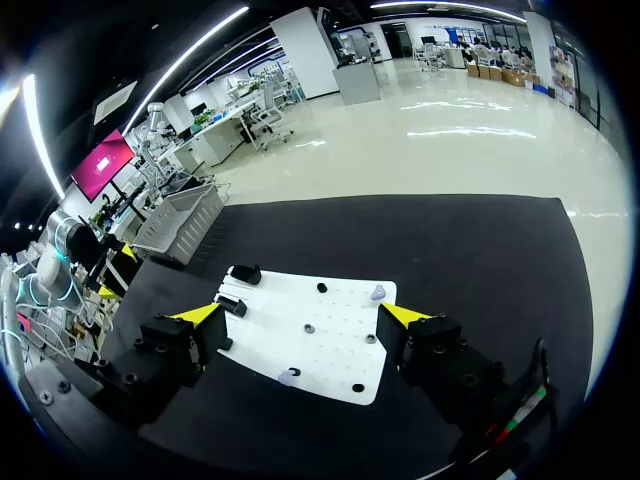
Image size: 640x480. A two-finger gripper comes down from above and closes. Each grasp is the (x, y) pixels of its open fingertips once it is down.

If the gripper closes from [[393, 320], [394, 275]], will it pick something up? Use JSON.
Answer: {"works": false, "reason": "misses"}

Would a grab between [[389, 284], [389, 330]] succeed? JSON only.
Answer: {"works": false, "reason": "slips"}

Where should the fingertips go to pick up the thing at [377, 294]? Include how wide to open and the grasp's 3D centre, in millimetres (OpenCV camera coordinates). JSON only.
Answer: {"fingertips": [[377, 283], [380, 308]], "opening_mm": 35, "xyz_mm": [88, 77, 245]}

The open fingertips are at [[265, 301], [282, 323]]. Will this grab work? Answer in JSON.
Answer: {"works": false, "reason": "misses"}

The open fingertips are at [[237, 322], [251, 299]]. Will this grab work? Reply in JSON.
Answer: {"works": true}

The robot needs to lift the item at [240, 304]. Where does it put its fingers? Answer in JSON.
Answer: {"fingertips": [[235, 327], [255, 295]]}

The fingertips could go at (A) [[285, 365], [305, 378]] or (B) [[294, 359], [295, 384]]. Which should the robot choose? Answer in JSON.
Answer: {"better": "B", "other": "slips"}

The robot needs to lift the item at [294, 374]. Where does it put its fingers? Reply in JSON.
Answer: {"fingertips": [[295, 360], [295, 383]]}

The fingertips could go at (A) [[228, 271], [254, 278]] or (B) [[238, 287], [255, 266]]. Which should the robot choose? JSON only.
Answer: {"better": "B", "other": "finger_hits_object"}

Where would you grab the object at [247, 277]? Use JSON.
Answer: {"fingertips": [[242, 295], [259, 261]]}

